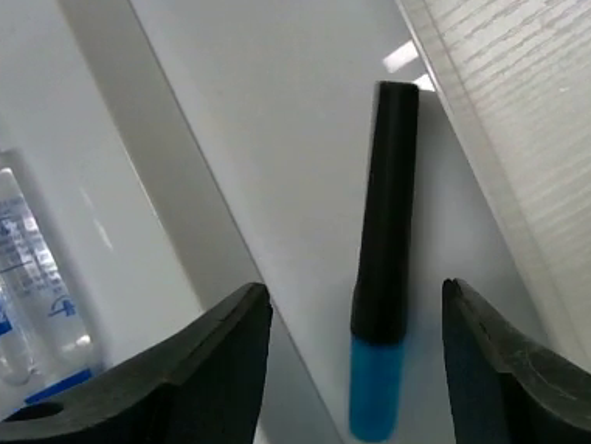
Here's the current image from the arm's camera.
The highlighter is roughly 14 mm across.
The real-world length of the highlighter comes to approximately 106 mm.
